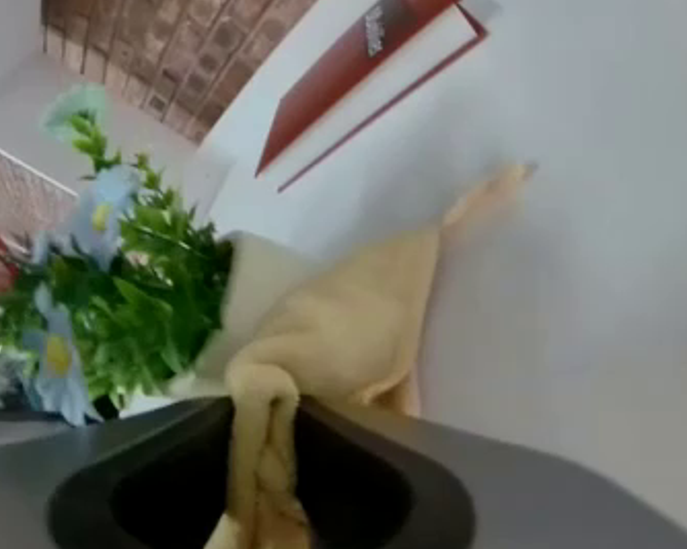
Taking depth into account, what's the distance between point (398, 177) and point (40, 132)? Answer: 62.4 cm
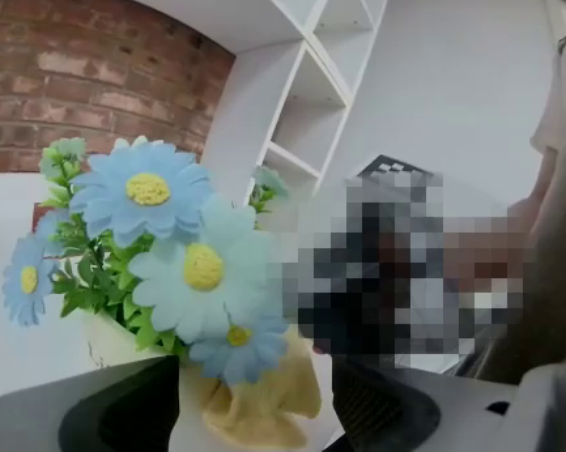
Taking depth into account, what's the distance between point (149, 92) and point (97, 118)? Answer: 15.1 cm
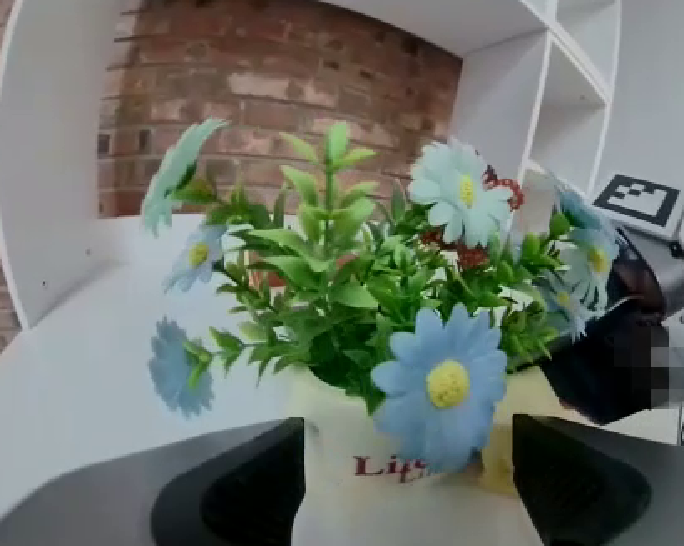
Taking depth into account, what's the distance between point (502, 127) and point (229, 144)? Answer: 51.9 cm
